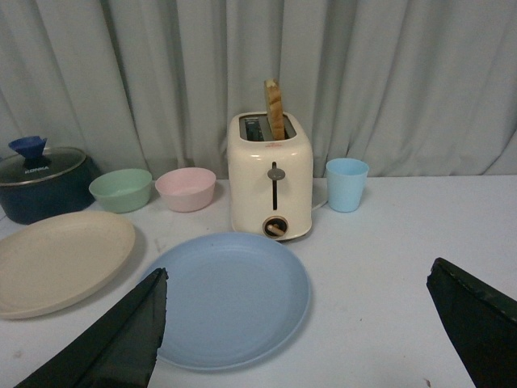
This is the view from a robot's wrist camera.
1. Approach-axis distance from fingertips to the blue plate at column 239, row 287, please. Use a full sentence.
To be level with the blue plate, the gripper must still advance 24.3 centimetres.
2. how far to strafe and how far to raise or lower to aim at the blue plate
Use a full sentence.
Relative to where the gripper currently aims, the blue plate lies 3.6 centimetres left and 25.6 centimetres down.
